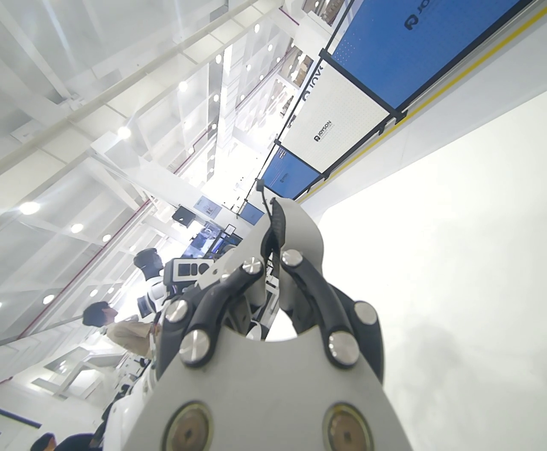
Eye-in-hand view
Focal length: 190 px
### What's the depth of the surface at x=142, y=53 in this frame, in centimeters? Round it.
301 centimeters

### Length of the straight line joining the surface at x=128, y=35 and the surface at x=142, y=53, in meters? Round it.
0.29 meters

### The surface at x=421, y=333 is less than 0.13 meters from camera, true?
Nope

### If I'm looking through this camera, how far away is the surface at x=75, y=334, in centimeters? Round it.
381 centimeters

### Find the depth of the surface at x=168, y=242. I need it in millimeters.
4794 millimeters

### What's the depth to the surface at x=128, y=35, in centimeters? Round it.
272 centimeters

